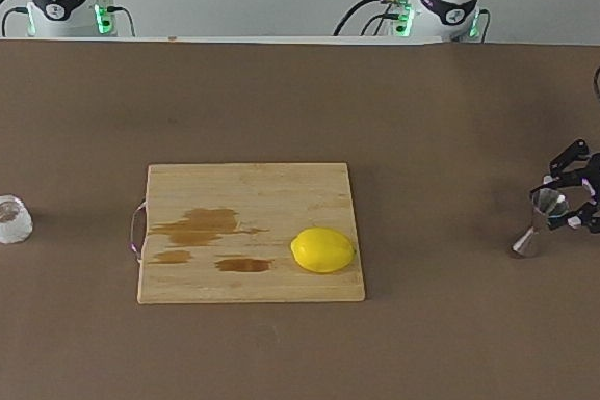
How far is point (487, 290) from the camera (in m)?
0.947
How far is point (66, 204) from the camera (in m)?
1.026
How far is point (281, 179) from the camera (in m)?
1.043
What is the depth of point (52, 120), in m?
1.132
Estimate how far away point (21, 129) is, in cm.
111.5
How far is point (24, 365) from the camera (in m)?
0.875
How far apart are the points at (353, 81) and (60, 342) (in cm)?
68.4
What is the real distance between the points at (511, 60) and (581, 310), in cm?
50.1
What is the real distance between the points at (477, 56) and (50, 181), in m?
0.821
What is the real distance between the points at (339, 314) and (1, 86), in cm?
72.9
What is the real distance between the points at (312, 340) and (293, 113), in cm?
41.9
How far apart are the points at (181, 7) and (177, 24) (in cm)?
7.3
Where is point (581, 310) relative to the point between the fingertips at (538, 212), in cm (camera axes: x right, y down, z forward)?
7.8, 14.5, 3.1
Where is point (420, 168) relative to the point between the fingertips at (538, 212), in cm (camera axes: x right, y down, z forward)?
-11.5, -5.9, 17.9
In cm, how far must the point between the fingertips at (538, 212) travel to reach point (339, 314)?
31.4
